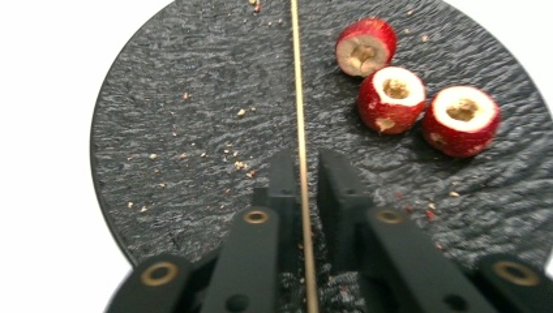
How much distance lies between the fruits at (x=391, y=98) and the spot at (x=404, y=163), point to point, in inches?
1.2 inches
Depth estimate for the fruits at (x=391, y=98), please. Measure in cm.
12.7 centimeters
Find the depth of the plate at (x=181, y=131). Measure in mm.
131 millimeters
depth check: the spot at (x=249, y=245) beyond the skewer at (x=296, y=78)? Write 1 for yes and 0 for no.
0
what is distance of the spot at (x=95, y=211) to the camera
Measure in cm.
12.7 centimeters
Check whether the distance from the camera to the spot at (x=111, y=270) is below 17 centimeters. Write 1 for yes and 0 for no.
1
